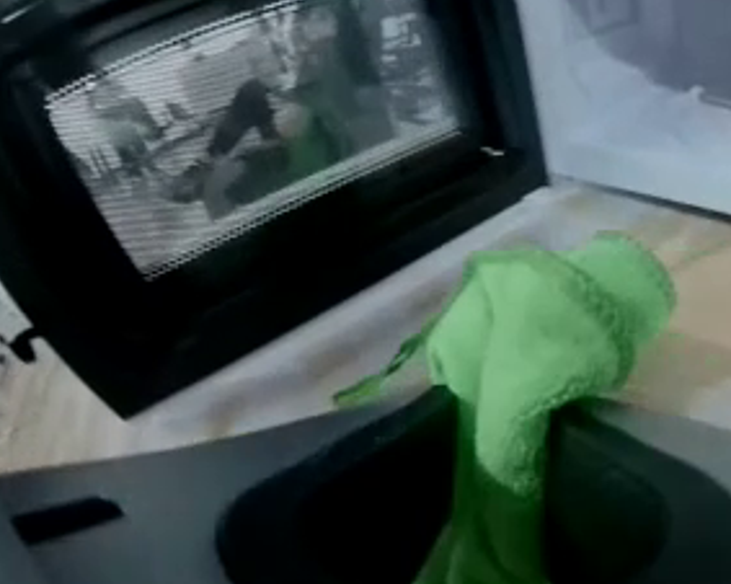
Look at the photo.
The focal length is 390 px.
Input: Tell me the distance from the viewpoint to the point at <690, 32>. In centimeters, please.
Output: approximately 23.3 cm
Input: What's the depth to the point at <174, 60> in centimeters?
Output: approximately 17.0 cm
Input: What is the distance between the camera and the point at <719, 138> in centimeters?
Output: approximately 18.0 cm
